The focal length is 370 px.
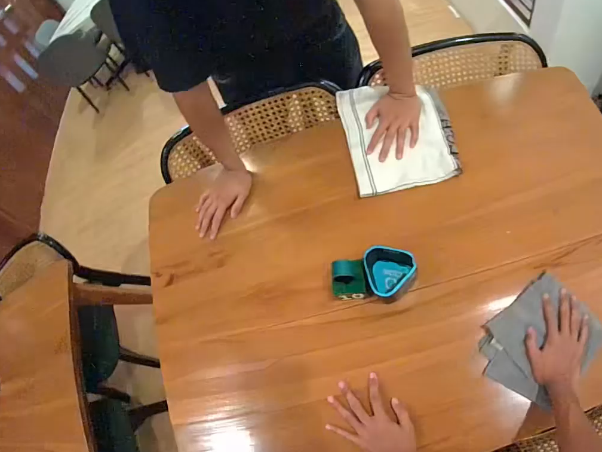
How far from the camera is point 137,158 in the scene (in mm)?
2162

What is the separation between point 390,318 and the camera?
2.119ft

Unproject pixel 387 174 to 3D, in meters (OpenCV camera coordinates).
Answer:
(0.177, -0.108, 0.742)

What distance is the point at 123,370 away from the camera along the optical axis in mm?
1551

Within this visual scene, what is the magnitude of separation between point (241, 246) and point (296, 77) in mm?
439

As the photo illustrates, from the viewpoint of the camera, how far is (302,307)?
0.704 meters

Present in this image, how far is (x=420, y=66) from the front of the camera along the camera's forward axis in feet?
2.731

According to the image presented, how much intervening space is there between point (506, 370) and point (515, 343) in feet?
0.168

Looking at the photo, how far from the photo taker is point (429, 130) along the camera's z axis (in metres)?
0.756

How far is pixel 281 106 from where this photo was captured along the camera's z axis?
0.913 metres

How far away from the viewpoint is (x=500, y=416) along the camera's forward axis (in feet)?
1.684

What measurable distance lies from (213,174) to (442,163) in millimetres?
537

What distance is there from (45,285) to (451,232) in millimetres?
1150

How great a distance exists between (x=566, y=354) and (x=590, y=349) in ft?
0.211

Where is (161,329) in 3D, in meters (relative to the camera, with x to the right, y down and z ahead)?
(-0.337, 0.232, 0.800)

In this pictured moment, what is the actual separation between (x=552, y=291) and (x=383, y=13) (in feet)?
2.018

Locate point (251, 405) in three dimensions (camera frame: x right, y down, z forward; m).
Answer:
(-0.113, 0.352, 0.673)

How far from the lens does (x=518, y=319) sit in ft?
1.843
